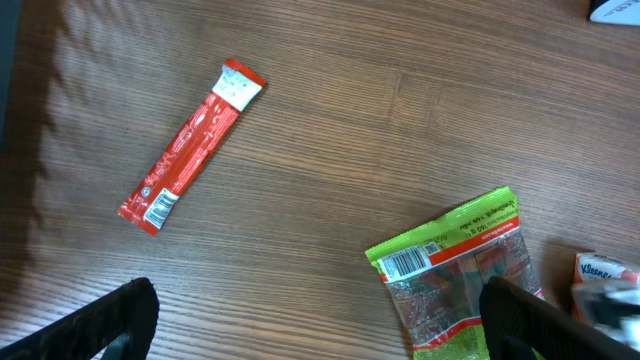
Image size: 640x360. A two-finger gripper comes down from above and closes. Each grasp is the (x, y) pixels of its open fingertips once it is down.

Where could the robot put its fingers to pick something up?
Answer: [[164, 127], [220, 167]]

